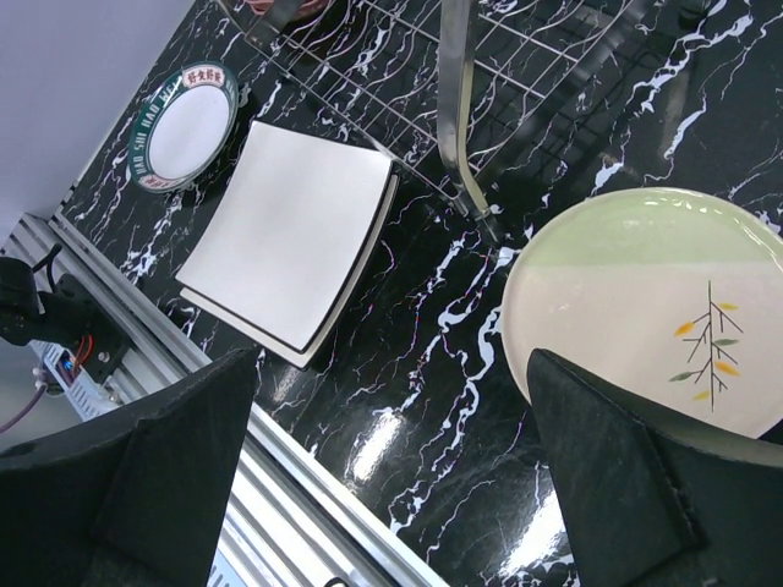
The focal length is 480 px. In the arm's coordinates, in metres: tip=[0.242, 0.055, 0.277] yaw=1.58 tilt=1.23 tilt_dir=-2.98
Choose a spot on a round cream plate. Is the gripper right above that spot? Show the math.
Round cream plate: at (651, 286)
Where the gripper would land: (526, 421)
Gap right in the picture: about 0.105 m
Gap up in the picture: about 0.096 m
Picture right, in the arm's axes = (cos(yaw), sin(yaw)) = (cos(1.58), sin(1.58)) = (-0.009, 1.000)
Picture up, in the arm's axes = (-sin(yaw), cos(yaw)) = (-1.000, -0.009)
Move = gap right * picture right + gap up * picture up = 0.105 * (-0.009, 1.000) + 0.096 * (-1.000, -0.009) = (-0.097, 0.104) m
Target = tip + move = (0.242, 0.055) + (-0.097, 0.104) = (0.145, 0.159) m
Length of the move = sqrt((-0.097)^2 + 0.104^2) = 0.142 m
Lined up (within 0.02 m)? 0.142 >= 0.02, so no
